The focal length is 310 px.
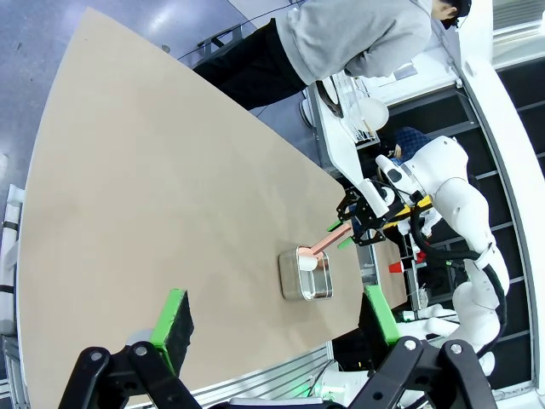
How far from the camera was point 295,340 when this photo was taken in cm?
65.2

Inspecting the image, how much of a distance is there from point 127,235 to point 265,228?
0.348 meters

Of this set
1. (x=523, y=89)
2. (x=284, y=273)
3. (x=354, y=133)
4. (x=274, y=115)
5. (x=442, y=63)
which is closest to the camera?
(x=284, y=273)

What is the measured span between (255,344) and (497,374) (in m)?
4.805

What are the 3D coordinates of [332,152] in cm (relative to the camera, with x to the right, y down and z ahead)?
(27.8, -25.7, 138.5)

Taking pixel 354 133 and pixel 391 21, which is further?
pixel 354 133

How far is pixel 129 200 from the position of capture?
392mm

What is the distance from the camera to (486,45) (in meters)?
3.249

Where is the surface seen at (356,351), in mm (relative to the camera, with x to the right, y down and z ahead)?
(606, 1020, 2005)

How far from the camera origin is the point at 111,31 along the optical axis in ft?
1.372

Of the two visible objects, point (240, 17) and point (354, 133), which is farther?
point (240, 17)

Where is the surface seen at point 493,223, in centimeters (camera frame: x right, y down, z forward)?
(322.2, 21.1, 369.2)

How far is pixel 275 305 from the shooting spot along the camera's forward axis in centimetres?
62.8

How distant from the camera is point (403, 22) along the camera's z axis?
0.866 m

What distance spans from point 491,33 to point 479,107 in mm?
1182

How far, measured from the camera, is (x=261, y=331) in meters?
0.561

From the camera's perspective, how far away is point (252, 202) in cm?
66.3

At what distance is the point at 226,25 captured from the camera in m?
2.571

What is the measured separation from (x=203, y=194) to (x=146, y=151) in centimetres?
13.0

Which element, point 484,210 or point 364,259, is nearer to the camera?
point 484,210

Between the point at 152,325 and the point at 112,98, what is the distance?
1.083 ft

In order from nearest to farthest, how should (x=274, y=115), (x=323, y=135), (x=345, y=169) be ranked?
(x=323, y=135) → (x=345, y=169) → (x=274, y=115)

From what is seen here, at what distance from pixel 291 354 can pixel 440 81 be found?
16.766ft
